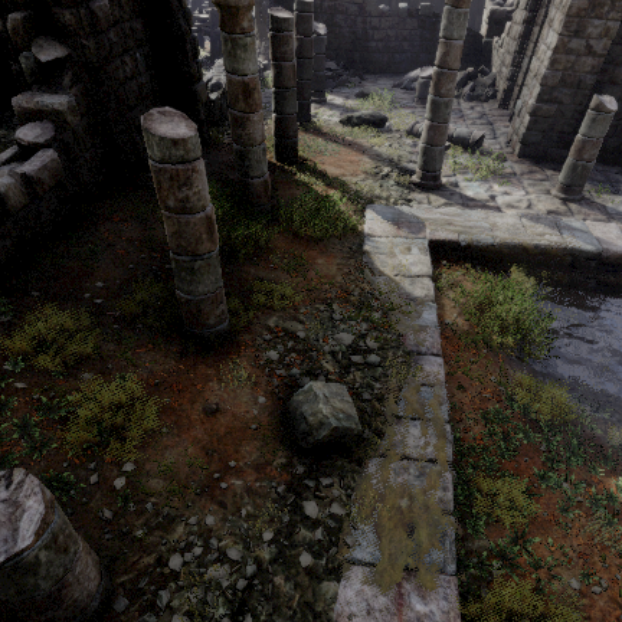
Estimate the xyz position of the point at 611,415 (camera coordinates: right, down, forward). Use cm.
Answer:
(432, 151, 627)

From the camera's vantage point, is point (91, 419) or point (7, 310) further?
point (7, 310)

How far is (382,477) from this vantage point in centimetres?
491

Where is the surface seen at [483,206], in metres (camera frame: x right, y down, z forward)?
(4.04, -2.37, 10.97)

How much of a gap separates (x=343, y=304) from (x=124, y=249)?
3347 mm

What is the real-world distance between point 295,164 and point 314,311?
5.72 metres

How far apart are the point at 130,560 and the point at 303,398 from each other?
7.60 feet

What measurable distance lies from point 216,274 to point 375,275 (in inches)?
136

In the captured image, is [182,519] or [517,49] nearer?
[182,519]

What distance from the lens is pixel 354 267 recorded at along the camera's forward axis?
329 inches

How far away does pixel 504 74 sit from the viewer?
1744 centimetres

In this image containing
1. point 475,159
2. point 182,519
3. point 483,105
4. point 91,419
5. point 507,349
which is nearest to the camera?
point 182,519

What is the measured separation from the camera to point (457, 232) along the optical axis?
9.24 metres

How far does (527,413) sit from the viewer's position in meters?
6.18

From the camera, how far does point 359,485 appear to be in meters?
4.83

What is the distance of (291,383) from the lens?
5.78 metres

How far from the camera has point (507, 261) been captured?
361 inches

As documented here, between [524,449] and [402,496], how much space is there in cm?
202

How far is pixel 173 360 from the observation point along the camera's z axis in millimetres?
5710

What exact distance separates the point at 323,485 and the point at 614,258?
7665mm

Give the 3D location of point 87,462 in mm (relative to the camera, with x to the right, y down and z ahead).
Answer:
(-2180, 1503, 4456)

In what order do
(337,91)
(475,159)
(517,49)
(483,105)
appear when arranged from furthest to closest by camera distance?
(337,91), (483,105), (517,49), (475,159)

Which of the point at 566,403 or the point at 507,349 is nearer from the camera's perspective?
the point at 566,403
